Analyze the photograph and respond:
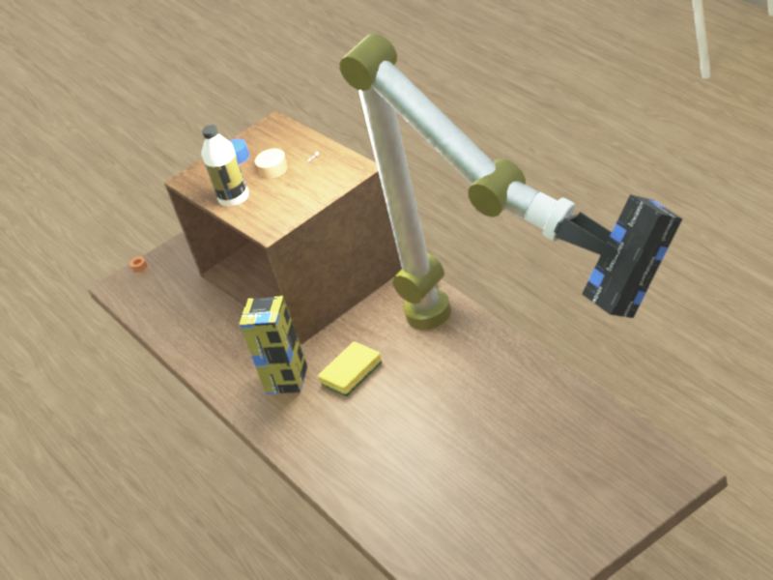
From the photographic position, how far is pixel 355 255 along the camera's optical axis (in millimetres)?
3293

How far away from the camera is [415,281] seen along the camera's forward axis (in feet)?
10.38

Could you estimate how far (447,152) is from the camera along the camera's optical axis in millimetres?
2833

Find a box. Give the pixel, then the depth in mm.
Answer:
(633, 257), 2735 mm

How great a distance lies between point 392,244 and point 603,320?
112.5 centimetres

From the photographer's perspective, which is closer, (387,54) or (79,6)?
(387,54)

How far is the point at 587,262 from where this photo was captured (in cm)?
450.2

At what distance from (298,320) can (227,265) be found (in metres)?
0.34

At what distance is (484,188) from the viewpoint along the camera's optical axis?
2801 mm

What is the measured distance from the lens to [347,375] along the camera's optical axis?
3.15 meters

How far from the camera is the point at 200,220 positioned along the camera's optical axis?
11.389ft

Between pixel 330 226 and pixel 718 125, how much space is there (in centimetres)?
199.3

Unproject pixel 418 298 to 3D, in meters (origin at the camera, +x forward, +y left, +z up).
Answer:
(3.185, -0.063, -0.016)

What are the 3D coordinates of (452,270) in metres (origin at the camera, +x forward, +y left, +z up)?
(4.611, -0.187, 0.056)

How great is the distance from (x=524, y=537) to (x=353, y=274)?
2.507ft

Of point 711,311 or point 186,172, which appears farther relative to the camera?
point 711,311

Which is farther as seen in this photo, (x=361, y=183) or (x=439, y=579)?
(x=361, y=183)

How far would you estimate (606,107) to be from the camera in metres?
5.04
